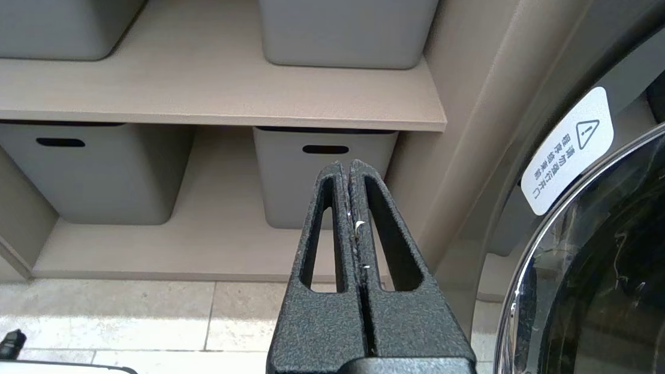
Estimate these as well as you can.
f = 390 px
Straight-line distance, the surface at (500, 229) to the surface at (24, 212): 31.9 inches.
Looking through the camera, the surface at (594, 362) is about 12.5 inches away.
The picture puts the surface at (378, 157) at a depth of 26.8 inches.
The estimated depth of the surface at (206, 20) from the camera is 24.9 inches.
